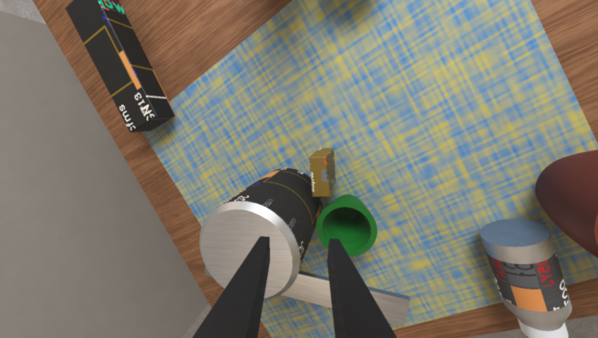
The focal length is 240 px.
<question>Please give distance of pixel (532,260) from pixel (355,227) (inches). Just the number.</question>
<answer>5.2</answer>
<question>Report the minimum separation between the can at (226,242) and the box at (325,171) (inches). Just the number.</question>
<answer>0.2</answer>
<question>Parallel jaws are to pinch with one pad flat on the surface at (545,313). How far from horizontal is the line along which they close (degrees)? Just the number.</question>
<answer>81</answer>
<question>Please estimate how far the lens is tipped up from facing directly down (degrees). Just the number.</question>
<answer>19</answer>
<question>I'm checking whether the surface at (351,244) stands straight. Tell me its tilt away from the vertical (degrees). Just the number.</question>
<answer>10</answer>
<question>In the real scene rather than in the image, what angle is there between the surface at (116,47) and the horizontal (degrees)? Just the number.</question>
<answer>0</answer>
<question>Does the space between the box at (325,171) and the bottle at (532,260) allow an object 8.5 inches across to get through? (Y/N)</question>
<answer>N.</answer>
